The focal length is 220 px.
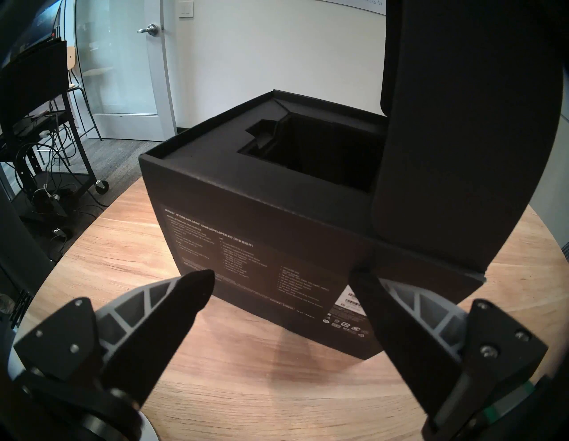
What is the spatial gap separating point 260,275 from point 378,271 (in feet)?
0.274

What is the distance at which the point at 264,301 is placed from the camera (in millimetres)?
183

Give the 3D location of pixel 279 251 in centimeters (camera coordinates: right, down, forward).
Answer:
(-0.2, 2.3, 13.1)

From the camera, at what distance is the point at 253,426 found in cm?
14.5

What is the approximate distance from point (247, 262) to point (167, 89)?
82.41 inches

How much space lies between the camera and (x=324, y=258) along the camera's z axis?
11.9 cm

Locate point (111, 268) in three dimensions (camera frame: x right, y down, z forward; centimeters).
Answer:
(-20.2, 6.4, 23.1)

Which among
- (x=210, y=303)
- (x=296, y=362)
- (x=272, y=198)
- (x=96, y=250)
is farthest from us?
(x=96, y=250)

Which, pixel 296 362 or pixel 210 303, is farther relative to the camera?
pixel 210 303

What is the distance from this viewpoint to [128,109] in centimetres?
182.7

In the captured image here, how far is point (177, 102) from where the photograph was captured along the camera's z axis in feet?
6.028

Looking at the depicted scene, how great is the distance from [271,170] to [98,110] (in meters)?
2.690

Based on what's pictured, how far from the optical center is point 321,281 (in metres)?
0.134

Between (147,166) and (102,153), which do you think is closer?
(147,166)

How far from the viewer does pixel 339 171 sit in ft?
0.867

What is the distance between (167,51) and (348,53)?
4.701ft

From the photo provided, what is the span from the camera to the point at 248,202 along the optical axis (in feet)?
0.378

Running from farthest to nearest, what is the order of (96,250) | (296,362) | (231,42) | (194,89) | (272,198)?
(194,89) → (231,42) → (96,250) → (296,362) → (272,198)

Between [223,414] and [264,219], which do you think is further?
[223,414]

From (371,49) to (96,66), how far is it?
7.788 ft

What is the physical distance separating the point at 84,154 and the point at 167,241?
5.130 ft

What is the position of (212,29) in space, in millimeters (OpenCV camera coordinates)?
(-526, -1401, 1418)

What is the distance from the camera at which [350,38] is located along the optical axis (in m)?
1.396
